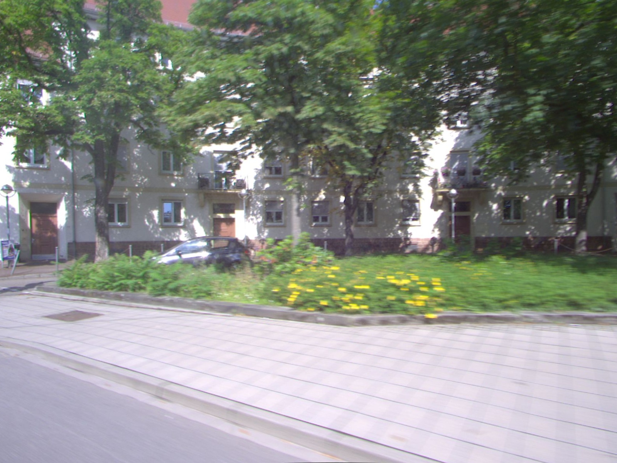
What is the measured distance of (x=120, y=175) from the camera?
765 inches

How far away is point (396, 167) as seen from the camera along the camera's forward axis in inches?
977

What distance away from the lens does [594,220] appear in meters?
21.5

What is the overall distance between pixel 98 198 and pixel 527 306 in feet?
63.0

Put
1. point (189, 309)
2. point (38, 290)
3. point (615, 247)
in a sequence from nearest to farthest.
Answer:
point (189, 309), point (38, 290), point (615, 247)

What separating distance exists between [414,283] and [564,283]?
235 centimetres

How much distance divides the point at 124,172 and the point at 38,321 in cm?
1710

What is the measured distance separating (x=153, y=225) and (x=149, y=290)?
1570 cm

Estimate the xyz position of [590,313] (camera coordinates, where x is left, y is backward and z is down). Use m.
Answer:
(-4.03, -5.15, 1.12)

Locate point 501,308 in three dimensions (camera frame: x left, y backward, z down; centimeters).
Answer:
(-288, -547, 111)

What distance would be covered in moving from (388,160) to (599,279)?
19870 millimetres

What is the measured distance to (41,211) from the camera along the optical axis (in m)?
21.8

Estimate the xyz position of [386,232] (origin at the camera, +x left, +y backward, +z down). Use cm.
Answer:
(-519, -2488, 6)

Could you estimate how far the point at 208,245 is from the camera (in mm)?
13665

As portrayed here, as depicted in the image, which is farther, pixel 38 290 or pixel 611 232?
pixel 611 232

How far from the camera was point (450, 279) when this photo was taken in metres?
6.10

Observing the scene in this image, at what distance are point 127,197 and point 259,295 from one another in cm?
1855

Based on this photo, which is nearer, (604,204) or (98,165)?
(98,165)

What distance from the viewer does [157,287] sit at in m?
8.62

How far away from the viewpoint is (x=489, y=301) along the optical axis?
17.8 feet

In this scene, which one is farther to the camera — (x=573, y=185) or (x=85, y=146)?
(x=573, y=185)

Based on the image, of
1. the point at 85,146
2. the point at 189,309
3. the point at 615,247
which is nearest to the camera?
the point at 189,309

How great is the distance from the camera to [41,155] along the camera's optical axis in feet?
70.7
